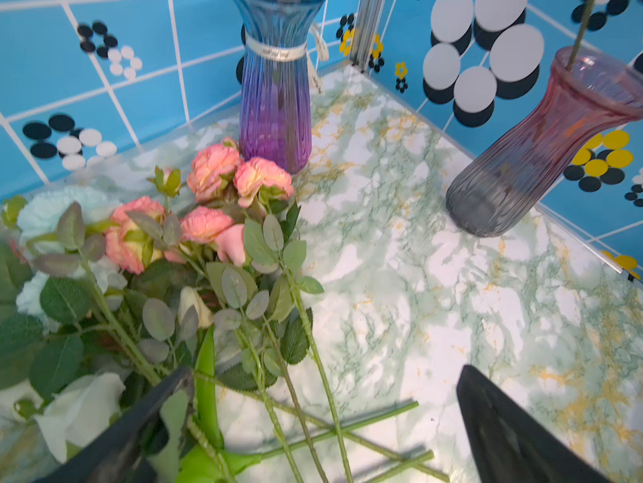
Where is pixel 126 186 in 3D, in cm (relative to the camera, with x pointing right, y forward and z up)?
(-27.0, 36.9, 7.2)

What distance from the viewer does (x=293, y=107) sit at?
32.2 cm

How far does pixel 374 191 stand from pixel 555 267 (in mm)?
290

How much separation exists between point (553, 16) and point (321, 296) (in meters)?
0.512

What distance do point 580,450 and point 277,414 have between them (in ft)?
1.069

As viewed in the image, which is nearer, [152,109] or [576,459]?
[576,459]

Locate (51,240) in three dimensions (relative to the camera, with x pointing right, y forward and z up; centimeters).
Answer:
(-22.7, 22.6, 0.1)

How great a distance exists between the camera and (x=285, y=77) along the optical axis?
28.7cm

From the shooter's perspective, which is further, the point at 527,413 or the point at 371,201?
the point at 371,201

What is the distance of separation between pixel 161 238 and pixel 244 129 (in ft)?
0.566

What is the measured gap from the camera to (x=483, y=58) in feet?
1.558

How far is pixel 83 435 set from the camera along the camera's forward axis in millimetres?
205

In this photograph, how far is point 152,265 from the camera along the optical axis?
0.290 meters

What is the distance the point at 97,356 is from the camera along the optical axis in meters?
0.246

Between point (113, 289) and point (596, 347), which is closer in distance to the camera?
point (113, 289)

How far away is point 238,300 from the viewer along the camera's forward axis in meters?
0.284

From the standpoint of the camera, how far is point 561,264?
16.41 inches
